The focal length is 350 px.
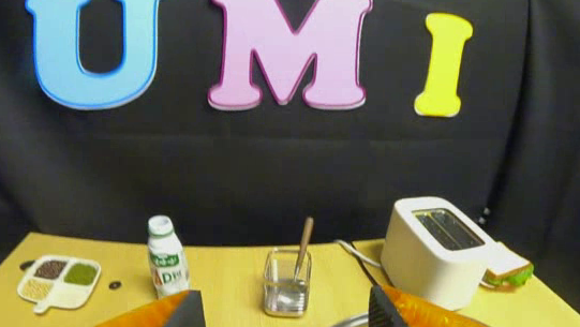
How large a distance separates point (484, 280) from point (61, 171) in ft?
3.064

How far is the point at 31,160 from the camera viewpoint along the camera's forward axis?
63.5 cm

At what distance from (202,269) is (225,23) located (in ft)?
1.872

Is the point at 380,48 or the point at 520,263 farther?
the point at 380,48

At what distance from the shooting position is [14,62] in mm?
547

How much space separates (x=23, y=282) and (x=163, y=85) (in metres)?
0.557

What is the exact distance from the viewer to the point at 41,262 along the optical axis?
0.568 meters

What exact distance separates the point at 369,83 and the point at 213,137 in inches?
14.28

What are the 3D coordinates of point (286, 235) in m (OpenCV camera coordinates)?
(-0.007, 0.201, 0.829)

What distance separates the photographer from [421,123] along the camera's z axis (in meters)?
0.780

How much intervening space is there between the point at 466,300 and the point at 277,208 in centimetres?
47.5

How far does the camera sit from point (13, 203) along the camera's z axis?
2.154 ft

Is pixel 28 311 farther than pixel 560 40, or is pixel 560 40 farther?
pixel 560 40

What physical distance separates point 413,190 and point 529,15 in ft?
2.217

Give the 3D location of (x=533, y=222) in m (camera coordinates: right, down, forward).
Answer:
(0.731, 0.218, 0.835)

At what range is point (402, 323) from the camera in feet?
0.361

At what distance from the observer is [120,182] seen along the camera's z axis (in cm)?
70.2

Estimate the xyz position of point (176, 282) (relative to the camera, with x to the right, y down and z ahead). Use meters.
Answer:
(-0.187, 0.229, 0.521)

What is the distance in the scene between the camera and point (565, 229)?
766mm

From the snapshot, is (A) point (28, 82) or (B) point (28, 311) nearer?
(B) point (28, 311)

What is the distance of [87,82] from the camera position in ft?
2.009
